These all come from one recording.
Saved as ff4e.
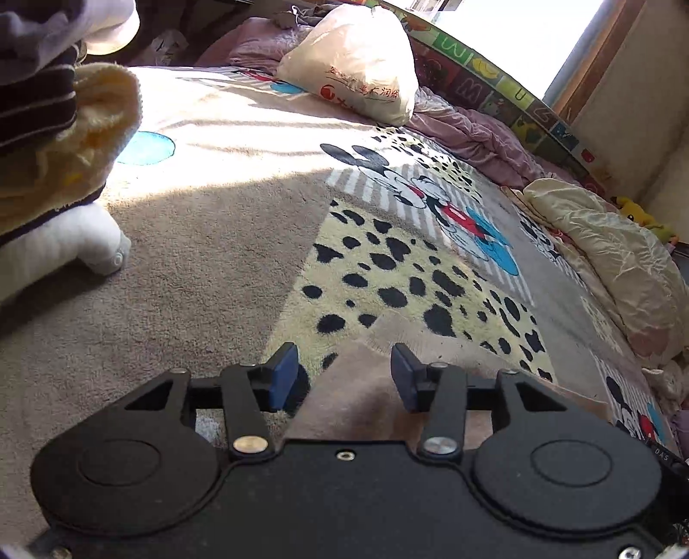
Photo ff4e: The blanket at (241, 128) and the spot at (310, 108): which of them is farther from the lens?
The spot at (310, 108).

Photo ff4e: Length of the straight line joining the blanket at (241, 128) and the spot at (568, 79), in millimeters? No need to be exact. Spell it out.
One thousand six hundred forty-six millimetres.

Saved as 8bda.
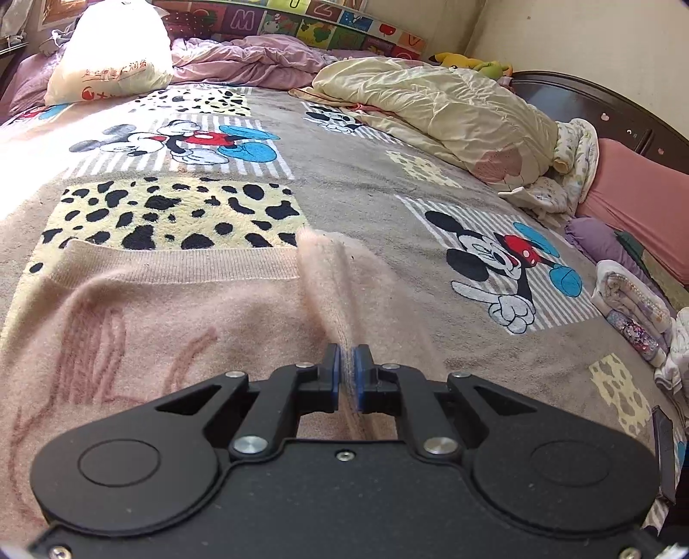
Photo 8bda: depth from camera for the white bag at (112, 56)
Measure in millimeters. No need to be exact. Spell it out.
Five hundred one millimetres.

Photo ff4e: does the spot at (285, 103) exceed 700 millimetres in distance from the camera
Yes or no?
No.

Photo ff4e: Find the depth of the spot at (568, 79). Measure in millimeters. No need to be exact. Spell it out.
One thousand eighty-seven millimetres.

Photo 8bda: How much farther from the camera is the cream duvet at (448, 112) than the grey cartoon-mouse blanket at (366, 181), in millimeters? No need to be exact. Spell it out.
Two hundred forty-two millimetres.

